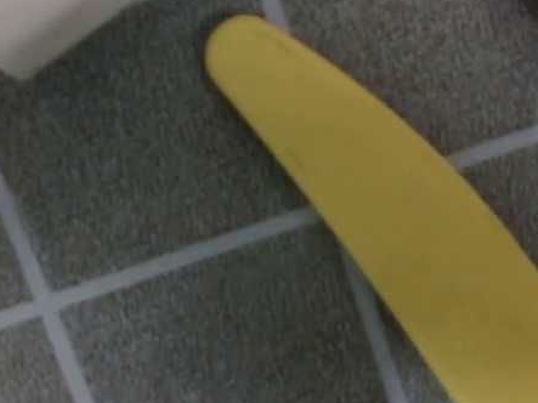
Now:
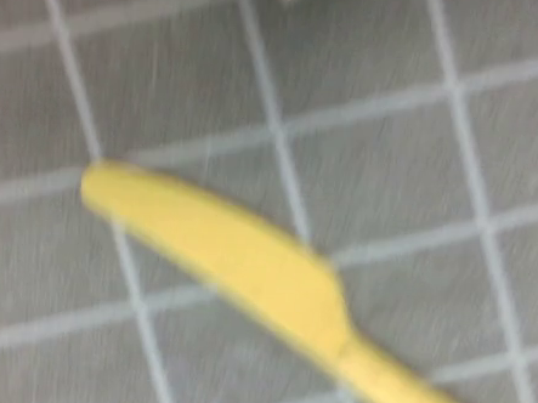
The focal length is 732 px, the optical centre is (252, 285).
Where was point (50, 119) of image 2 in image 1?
out of view
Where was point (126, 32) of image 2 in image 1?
out of view
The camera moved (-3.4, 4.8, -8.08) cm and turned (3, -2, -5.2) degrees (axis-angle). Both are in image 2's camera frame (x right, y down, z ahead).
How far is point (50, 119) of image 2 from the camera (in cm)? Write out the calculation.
Same point in image 1: out of view, so can't triangulate
Estimated depth ≈ 20.1 cm
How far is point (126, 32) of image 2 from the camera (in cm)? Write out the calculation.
Same point in image 1: out of view, so can't triangulate
Estimated depth ≈ 20.1 cm
